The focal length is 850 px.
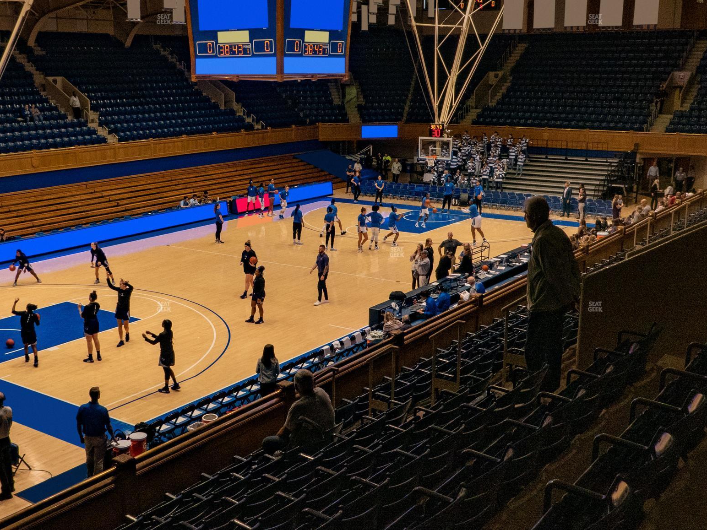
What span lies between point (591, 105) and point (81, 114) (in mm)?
23298

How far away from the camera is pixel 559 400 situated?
7292 mm

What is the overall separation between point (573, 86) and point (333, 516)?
39.5 meters

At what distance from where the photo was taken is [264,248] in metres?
27.9

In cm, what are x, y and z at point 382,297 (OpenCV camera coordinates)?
(72, 83, 2174)

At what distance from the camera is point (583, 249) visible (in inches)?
608

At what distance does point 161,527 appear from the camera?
710cm

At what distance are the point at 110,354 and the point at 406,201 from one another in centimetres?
2369

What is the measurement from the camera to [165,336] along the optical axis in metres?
14.6

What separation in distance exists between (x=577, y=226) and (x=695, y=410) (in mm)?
27966

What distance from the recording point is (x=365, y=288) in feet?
74.3

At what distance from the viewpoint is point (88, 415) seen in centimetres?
1081

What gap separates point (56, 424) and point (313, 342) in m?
5.98

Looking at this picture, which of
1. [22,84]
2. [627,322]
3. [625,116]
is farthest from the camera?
[625,116]

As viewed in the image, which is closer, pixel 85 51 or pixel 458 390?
pixel 458 390

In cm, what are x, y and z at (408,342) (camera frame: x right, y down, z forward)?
(71, 102, 1123)

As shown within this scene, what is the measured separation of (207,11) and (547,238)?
875 inches

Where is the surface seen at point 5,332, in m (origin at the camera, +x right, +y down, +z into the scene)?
(-7.86, 1.52, 18.53)

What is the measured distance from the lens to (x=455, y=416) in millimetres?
7932

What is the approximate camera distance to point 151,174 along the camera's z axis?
115 ft

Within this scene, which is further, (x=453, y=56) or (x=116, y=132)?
(x=453, y=56)

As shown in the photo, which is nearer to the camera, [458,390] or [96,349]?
[458,390]

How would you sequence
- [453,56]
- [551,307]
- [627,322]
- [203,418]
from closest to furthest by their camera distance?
[551,307] → [627,322] → [203,418] → [453,56]
